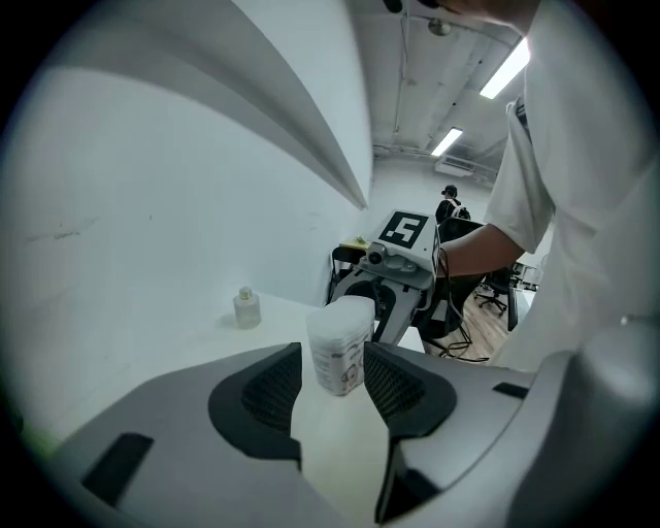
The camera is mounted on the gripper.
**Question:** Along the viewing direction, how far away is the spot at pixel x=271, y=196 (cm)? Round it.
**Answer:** 58 cm

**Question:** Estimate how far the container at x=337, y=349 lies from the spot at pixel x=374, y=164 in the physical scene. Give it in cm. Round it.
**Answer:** 492 cm

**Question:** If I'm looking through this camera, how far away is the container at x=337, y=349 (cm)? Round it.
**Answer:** 11 cm

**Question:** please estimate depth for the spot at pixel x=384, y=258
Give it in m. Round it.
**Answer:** 0.20 m

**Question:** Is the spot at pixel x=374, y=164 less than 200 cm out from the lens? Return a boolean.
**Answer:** false

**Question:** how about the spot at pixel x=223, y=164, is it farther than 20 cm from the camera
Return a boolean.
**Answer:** true

